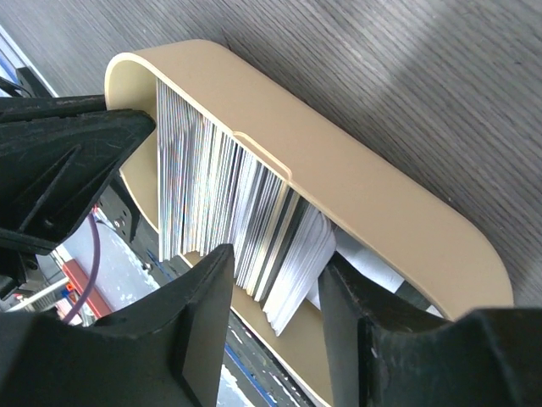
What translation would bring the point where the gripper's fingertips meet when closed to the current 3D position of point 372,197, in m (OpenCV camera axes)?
(0.030, -0.022, -0.036)

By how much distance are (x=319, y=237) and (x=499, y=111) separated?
0.07 meters

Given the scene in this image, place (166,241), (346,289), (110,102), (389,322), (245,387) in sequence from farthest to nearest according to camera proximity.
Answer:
1. (245,387)
2. (166,241)
3. (110,102)
4. (346,289)
5. (389,322)

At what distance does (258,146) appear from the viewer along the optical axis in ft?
0.39

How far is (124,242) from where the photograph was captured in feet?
1.33

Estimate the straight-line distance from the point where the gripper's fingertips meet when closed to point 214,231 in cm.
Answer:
4.0

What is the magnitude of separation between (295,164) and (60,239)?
5.37 inches

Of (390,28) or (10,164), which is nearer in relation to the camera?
(390,28)

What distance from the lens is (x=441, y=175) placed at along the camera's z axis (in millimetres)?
122

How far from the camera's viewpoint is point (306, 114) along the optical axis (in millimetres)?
137

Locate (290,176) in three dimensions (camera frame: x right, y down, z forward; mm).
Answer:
(6, -8, 112)

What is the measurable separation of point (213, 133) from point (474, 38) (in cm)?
9.7

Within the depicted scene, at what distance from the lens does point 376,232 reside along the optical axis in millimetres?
103

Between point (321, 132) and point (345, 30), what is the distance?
0.113ft

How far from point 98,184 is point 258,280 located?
9.6 centimetres

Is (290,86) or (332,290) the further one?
(290,86)

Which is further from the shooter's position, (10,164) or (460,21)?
(10,164)

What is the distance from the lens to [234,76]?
0.469 feet

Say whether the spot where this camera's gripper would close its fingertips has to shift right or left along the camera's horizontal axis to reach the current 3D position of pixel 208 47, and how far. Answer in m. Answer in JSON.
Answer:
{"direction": "left", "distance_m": 0.027}

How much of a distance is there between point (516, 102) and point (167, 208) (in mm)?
151

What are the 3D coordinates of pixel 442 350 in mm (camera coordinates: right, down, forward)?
(19, 17, 40)

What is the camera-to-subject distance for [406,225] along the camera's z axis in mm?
108

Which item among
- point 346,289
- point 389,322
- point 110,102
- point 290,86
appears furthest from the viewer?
point 110,102

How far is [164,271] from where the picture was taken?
363 millimetres

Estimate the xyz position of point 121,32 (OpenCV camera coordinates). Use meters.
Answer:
(-0.089, -0.101, 0.220)

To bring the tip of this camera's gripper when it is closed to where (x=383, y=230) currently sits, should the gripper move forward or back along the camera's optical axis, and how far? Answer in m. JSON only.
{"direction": "back", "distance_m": 0.045}

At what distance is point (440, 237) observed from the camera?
0.351 feet
